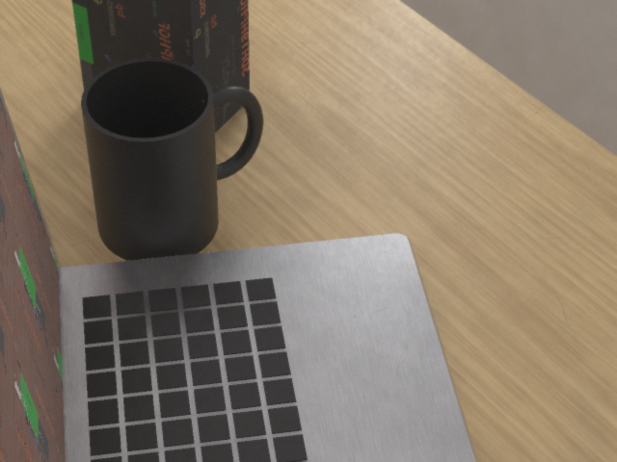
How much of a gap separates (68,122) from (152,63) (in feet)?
0.439

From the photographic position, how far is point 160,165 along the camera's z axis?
0.724 m

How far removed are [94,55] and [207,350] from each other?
0.244 metres

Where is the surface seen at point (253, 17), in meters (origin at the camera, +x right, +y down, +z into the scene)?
(-0.041, -0.160, 0.962)

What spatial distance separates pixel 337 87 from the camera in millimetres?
906

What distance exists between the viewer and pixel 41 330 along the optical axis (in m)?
0.655

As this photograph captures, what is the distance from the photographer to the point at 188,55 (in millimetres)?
802

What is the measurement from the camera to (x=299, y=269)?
0.764 meters

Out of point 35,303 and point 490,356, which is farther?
point 490,356

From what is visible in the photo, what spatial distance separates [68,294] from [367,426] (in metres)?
0.194

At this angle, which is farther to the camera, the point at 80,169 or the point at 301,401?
the point at 80,169

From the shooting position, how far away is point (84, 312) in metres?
0.735

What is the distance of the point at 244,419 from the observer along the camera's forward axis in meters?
0.684

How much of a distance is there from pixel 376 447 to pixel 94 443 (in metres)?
0.147

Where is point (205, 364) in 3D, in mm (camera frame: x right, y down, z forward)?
(-57, 74, 710)

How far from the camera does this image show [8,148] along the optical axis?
25.68 inches

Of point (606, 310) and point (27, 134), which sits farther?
point (27, 134)

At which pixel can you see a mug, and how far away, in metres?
(164, 172), 0.729 metres
